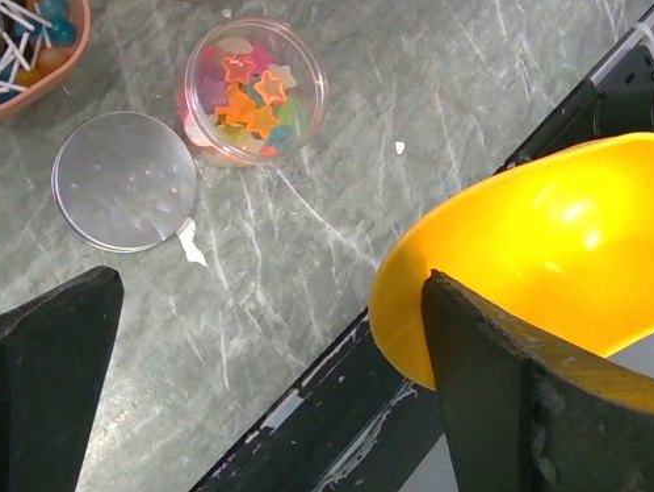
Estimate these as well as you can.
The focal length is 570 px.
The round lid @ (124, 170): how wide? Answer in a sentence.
A grasp on the round lid @ (124, 170) requires a jaw opening of about 83 mm.
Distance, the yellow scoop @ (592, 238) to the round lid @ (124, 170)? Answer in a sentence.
Measured point to point, the yellow scoop @ (592, 238) and the round lid @ (124, 170) are 253 mm apart.
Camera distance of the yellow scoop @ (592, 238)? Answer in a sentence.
The photo places the yellow scoop @ (592, 238) at a depth of 175 mm.
